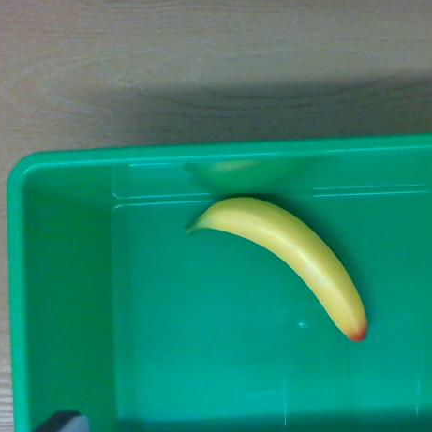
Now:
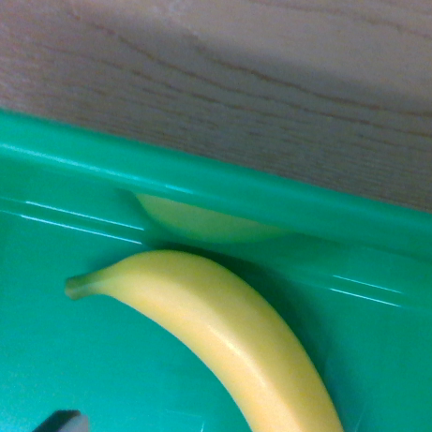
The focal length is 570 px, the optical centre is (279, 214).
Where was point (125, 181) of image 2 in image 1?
[212, 159]
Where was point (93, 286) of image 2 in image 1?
[198, 224]
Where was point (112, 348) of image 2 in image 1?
[215, 256]
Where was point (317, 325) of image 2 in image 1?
[313, 216]
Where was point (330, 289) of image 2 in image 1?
[314, 196]
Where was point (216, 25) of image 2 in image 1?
[217, 78]
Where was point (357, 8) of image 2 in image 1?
[287, 47]
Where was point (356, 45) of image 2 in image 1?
[292, 66]
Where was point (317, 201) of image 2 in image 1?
[285, 145]
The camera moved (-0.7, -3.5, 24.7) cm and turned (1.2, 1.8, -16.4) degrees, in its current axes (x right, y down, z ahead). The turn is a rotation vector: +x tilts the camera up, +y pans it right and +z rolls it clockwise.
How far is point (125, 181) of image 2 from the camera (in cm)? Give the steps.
In image 1: (212, 159)
Lens distortion: small
With the camera's turn undone = (212, 159) rotated by (-1.2, -1.8, 16.4) degrees = (211, 151)
Disparity in x = 211 - 125 = 86 px
Pixels from centre = 211 - 279 = -68 px
Depth = (focal length · move right - pixels from centre · move ahead) / disparity = (570 · (-0.7) - (-68) · 24.7) / 86 = (-399 - (-1679.6)) / 86 = 1280.6 / 86 = 14.9 cm
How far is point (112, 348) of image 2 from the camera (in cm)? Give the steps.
In image 1: (215, 256)
Lens distortion: small
With the camera's turn undone = (215, 256) rotated by (-1.2, -1.8, 16.4) degrees = (186, 246)
Disparity in y = 246 - 348 = -102 px
Pixels from centre = 246 - 214 = 32 px
Depth = (focal length · move down - pixels from centre · move ahead) / disparity = (570 · (-3.5) - 32 · 24.7) / (-102) = (-1995 - 790.4) / (-102) = -2785.4 / (-102) = 27.3 cm
